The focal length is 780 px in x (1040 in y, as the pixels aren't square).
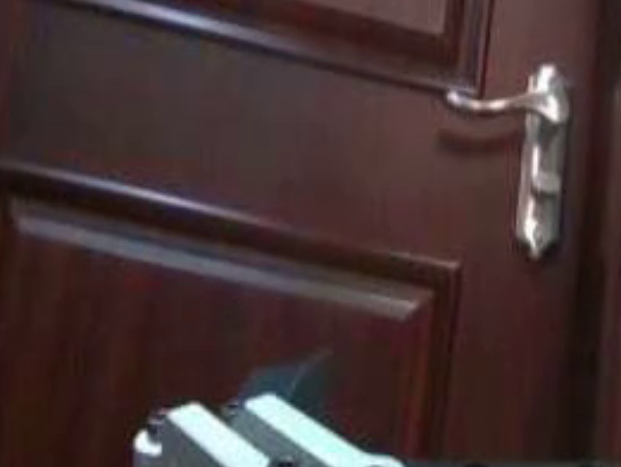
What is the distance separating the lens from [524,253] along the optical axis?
0.737 metres

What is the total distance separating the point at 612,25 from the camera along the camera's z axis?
2.299ft

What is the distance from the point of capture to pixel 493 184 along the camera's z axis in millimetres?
750

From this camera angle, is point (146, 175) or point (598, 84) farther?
point (146, 175)

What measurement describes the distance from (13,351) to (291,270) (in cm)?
24.8

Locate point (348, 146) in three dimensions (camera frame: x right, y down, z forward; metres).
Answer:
(0.040, -0.065, 0.767)

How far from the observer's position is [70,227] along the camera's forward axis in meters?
0.780

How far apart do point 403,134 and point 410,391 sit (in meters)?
0.187

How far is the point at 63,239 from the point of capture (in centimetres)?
77.9

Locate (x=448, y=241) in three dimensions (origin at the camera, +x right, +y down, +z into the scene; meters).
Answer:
(0.136, 0.006, 0.747)

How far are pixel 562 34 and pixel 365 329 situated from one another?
30.4cm

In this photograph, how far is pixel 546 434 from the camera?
71.6 centimetres

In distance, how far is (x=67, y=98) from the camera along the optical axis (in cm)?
79.5

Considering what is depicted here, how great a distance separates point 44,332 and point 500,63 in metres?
0.468

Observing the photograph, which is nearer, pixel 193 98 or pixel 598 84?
pixel 598 84

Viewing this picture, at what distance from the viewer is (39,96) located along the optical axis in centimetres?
79.7

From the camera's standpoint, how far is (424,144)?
0.761 m

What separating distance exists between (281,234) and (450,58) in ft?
0.699

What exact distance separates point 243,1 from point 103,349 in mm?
278

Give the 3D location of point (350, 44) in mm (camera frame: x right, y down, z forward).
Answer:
(42, -144, 780)
